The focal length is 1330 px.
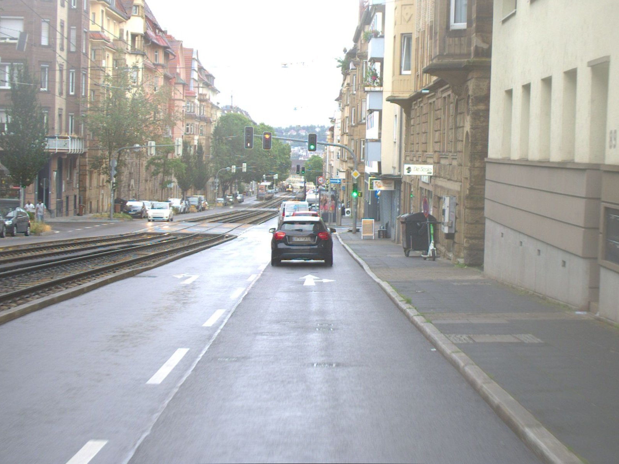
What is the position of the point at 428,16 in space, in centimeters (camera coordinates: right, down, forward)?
(508, -917, 5669)

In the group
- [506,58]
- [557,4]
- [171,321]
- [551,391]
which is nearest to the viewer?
[551,391]

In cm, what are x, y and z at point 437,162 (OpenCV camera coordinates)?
(477, -257, 4937)

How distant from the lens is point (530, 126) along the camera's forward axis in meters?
25.4

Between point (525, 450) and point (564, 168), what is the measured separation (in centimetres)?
1295

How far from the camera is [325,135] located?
78.2 metres

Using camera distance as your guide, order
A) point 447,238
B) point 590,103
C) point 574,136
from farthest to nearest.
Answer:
point 447,238 > point 574,136 > point 590,103

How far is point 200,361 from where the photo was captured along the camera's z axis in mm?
13846

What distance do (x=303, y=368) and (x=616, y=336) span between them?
14.7ft

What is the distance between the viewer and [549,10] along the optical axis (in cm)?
2351

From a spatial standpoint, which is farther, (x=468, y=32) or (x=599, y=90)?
(x=468, y=32)

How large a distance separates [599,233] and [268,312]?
5.13 meters

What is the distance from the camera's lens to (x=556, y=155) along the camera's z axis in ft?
75.8

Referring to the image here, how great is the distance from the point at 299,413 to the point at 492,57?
25.2 m

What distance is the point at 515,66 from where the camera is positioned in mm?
27787

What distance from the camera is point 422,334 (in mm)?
17080

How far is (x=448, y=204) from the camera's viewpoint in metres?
43.5

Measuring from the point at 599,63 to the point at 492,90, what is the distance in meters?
15.3

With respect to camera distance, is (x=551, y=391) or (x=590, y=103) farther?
(x=590, y=103)

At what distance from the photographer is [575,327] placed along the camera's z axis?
55.5ft

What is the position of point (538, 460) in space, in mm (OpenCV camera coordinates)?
(1440, 1429, 8352)

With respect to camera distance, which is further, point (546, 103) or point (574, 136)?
point (546, 103)

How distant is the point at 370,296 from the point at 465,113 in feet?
52.1
